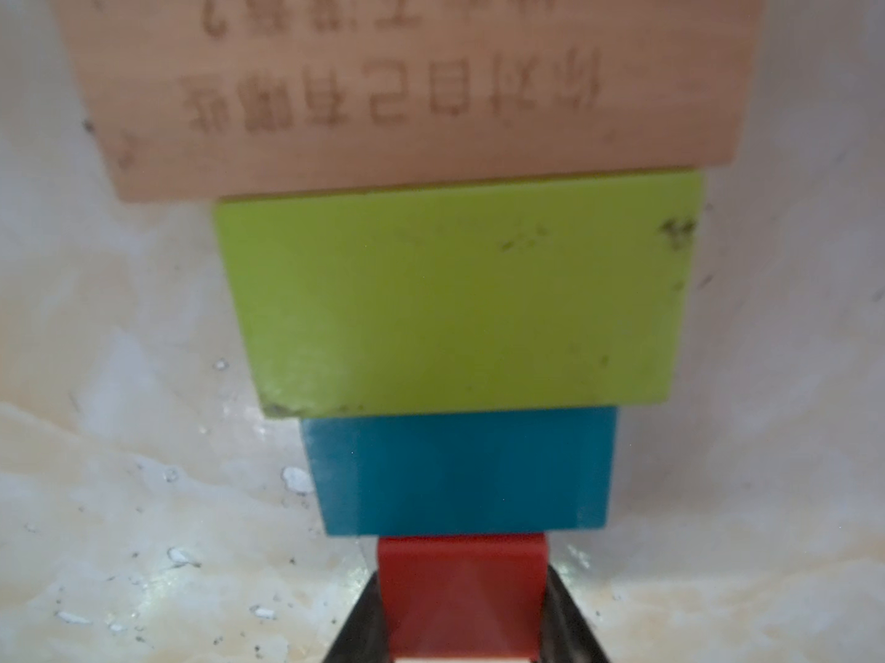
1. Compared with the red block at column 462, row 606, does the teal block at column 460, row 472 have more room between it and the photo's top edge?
no
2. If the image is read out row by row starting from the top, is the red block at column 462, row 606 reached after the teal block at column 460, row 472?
yes
